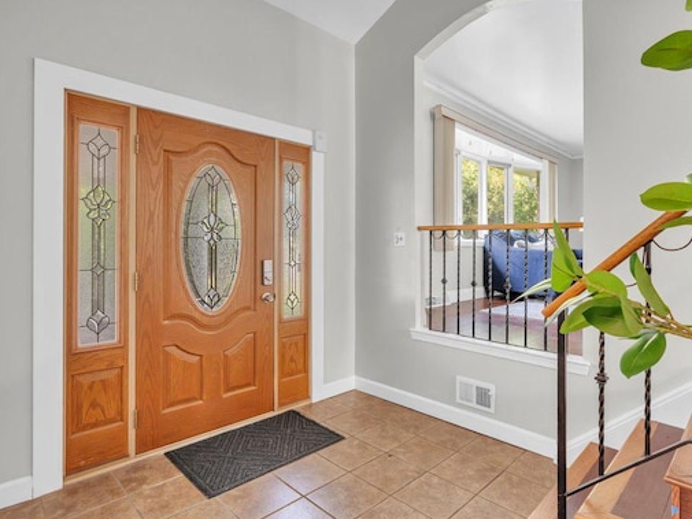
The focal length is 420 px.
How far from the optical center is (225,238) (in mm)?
2859

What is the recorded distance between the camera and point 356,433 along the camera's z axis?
2.80 m

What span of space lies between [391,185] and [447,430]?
6.13 feet

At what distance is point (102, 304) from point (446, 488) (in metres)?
2.12

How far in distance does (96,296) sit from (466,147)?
4696 millimetres

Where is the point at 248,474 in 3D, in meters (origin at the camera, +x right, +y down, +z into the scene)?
(-0.53, 1.19, 2.34)

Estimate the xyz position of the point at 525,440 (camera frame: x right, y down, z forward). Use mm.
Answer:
(1123, 1129, 2515)

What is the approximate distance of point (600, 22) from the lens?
219 centimetres

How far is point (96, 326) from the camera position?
7.86 feet

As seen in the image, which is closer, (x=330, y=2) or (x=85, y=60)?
(x=85, y=60)

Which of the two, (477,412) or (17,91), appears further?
(477,412)

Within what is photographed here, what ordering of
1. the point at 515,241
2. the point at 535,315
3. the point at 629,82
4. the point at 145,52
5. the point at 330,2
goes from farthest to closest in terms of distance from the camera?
1. the point at 515,241
2. the point at 535,315
3. the point at 330,2
4. the point at 145,52
5. the point at 629,82

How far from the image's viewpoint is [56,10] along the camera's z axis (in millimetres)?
2242

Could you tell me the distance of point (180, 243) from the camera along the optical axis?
2.67m

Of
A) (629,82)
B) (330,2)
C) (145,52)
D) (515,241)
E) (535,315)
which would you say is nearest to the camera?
(629,82)

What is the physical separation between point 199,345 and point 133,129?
136cm

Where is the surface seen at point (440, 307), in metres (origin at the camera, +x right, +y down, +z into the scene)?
(1.09, 0.55, 4.66)

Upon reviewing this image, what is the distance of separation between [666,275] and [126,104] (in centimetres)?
313

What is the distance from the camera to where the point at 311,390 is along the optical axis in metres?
3.32

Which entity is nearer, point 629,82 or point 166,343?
point 629,82

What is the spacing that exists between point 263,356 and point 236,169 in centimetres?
134

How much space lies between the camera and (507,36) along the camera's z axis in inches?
142

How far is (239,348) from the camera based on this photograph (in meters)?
2.93
